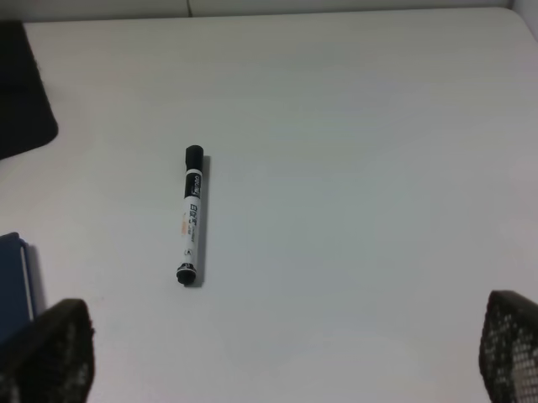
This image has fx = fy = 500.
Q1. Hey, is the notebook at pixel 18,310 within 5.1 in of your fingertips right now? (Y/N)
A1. N.

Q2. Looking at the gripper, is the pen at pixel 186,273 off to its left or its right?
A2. Left.

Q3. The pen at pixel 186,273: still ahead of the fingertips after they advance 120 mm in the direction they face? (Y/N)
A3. Y.

